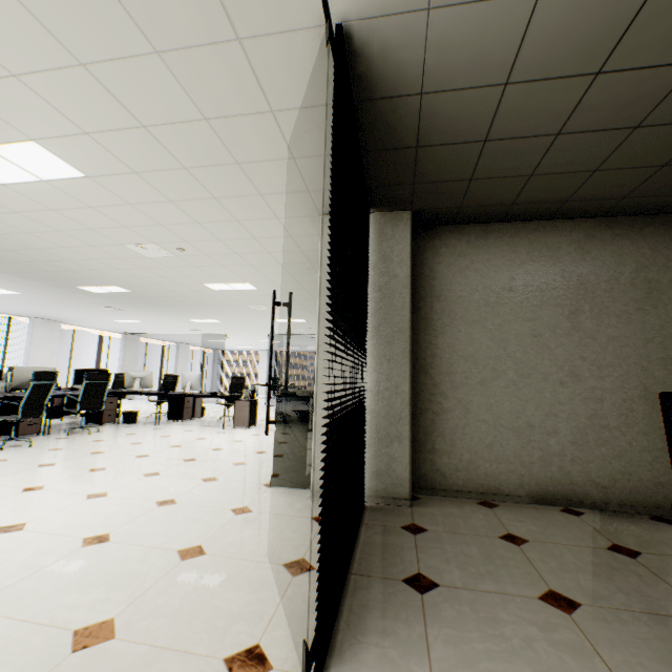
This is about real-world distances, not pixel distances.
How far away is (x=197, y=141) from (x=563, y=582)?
3.95 m

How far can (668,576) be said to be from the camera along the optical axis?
84.3 inches

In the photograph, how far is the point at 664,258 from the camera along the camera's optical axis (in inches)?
137

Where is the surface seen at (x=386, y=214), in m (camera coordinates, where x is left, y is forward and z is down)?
(-0.55, 3.65, -1.32)

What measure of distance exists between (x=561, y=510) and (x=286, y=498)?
105 inches

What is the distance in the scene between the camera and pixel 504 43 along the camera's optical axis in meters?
1.81

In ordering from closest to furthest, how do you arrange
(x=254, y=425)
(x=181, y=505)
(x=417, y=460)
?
1. (x=181, y=505)
2. (x=417, y=460)
3. (x=254, y=425)

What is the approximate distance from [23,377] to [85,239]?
4162mm

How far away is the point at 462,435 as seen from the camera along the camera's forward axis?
3.60 m

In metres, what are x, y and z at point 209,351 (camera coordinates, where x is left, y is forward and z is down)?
(8.83, 23.44, 1.06)

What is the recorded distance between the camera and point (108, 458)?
4.68 meters

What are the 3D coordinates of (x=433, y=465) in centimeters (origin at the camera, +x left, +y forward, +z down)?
(-104, 361, 139)

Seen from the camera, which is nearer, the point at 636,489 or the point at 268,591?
the point at 268,591

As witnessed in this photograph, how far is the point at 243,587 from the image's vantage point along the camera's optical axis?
1.91m

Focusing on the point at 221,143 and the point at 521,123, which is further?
the point at 221,143

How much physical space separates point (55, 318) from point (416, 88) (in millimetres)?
14253

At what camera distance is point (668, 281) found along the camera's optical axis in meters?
3.44

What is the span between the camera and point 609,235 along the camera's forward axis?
3598mm

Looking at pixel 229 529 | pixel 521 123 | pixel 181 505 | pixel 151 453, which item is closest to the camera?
pixel 521 123

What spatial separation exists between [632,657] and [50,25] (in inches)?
165

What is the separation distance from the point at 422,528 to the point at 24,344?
14528mm

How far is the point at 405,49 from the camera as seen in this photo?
6.09ft

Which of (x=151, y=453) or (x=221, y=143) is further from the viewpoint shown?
(x=151, y=453)
